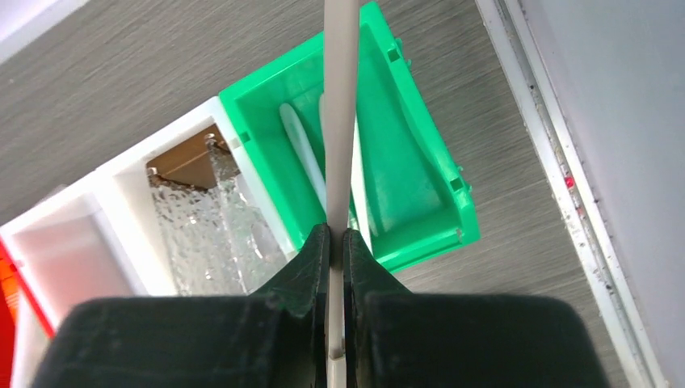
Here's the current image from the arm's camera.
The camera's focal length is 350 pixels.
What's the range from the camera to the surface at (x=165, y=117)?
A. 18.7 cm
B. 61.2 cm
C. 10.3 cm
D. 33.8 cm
D.
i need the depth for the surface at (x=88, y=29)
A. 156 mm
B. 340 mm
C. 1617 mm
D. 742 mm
B.
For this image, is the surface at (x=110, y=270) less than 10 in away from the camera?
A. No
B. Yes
A.
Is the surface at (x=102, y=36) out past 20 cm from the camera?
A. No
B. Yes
B.
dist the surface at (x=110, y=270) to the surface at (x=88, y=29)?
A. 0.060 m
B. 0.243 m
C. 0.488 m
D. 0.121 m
B.
